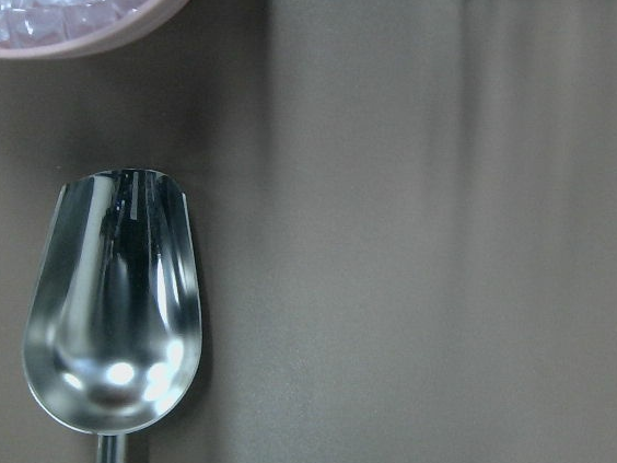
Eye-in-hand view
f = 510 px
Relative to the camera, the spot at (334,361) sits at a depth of 32.9 cm.
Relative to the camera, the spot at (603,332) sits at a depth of 32.8 cm.
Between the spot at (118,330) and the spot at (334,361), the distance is 13.4 cm.
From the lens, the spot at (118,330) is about 29.9 cm away.
